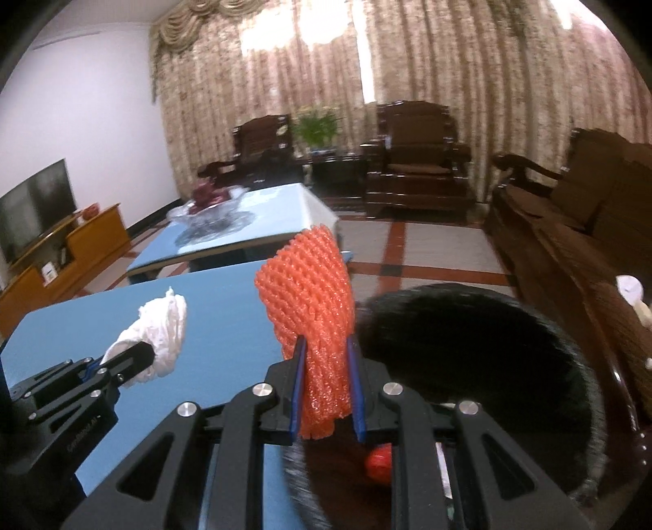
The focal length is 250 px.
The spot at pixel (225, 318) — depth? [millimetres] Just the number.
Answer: 353
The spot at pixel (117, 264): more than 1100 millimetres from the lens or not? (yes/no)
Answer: yes
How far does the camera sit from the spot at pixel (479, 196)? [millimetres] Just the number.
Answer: 2203
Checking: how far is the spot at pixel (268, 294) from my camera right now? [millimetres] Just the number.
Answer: 159
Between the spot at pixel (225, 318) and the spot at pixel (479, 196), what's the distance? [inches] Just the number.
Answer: 107.2
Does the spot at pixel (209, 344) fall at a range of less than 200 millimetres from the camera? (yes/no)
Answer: no
